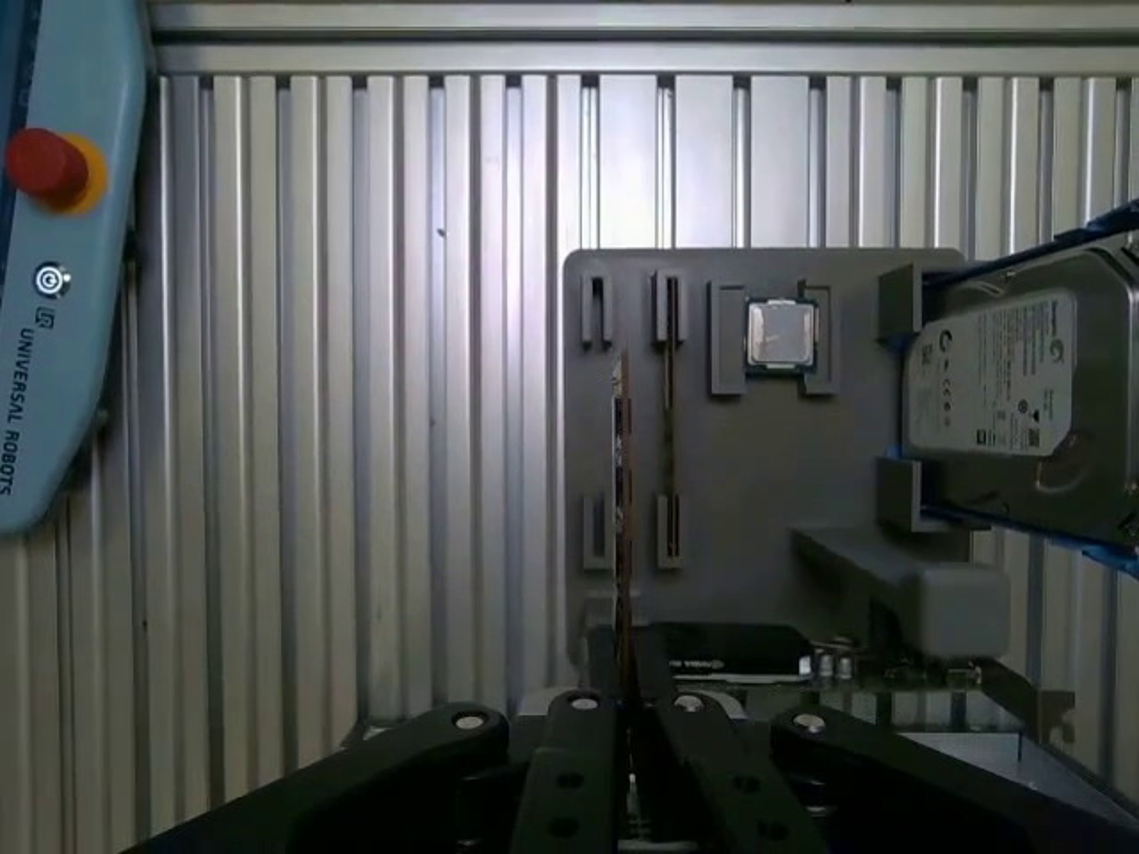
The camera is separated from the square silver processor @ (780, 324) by 34.5 cm.
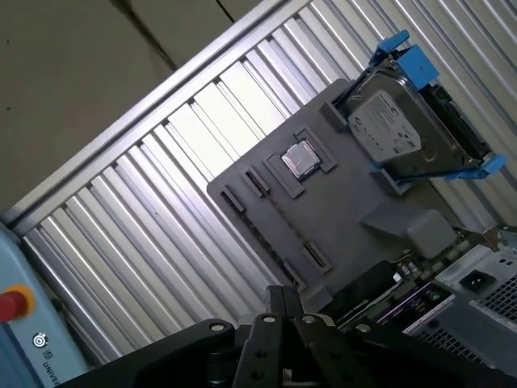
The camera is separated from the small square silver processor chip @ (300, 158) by 35.7 cm.
